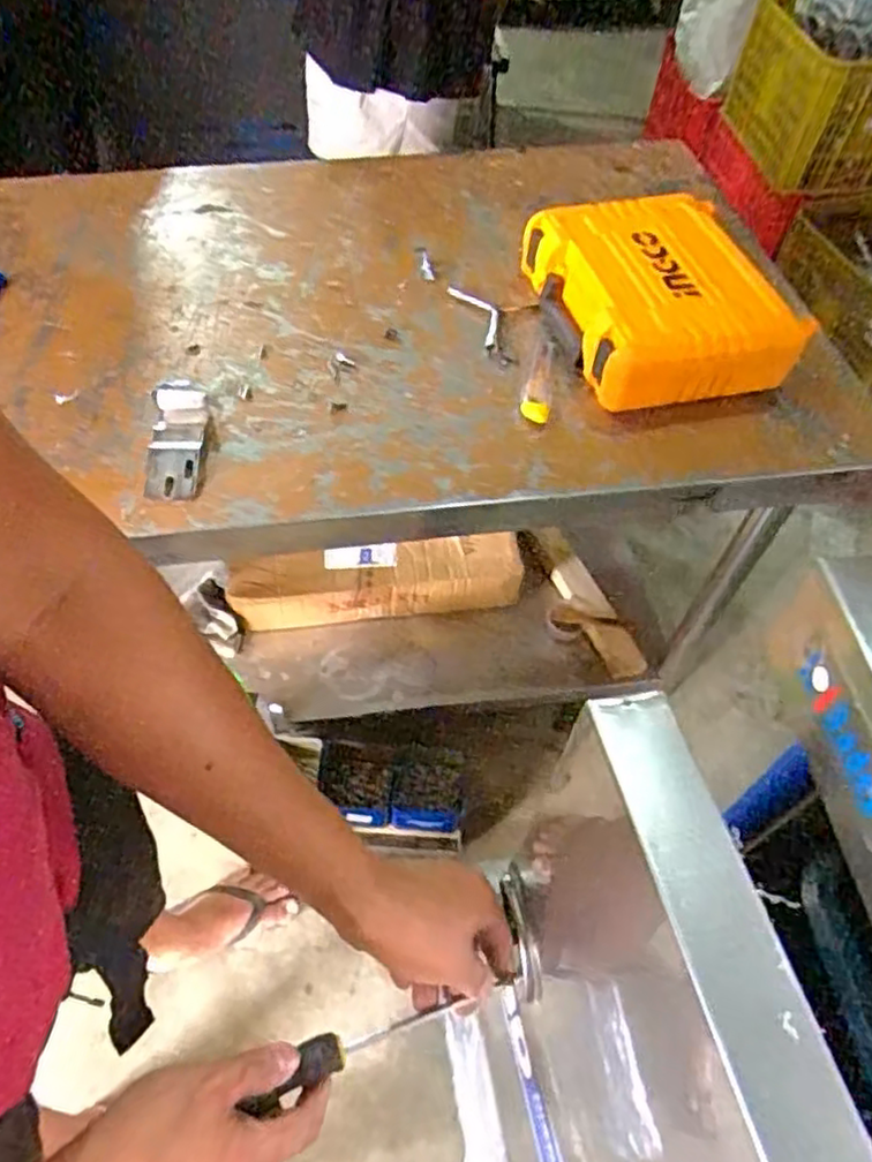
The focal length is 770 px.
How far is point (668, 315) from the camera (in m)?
0.894
